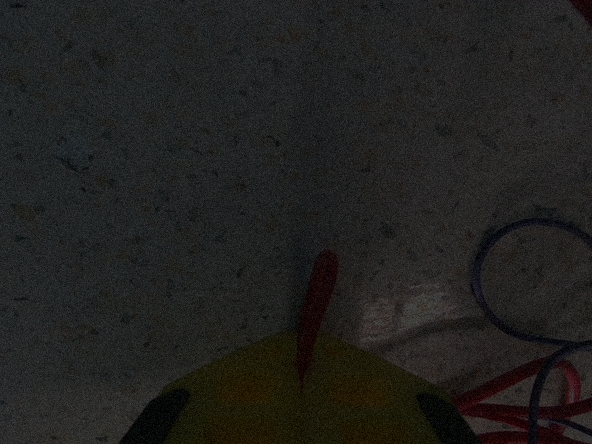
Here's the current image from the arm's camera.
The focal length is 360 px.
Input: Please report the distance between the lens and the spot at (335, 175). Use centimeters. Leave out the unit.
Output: 8.3
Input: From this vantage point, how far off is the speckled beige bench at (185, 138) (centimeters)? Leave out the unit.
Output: 7.8
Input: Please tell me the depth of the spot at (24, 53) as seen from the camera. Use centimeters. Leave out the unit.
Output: 7.2
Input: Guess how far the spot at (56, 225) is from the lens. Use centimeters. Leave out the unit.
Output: 8.1
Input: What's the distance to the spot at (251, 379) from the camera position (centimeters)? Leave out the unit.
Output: 7.1
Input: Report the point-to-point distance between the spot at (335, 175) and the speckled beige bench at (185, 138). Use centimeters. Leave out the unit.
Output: 3.4
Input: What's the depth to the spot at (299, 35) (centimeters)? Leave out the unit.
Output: 7.5
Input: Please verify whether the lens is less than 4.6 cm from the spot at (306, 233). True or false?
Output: False
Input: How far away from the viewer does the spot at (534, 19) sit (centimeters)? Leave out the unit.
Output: 7.8
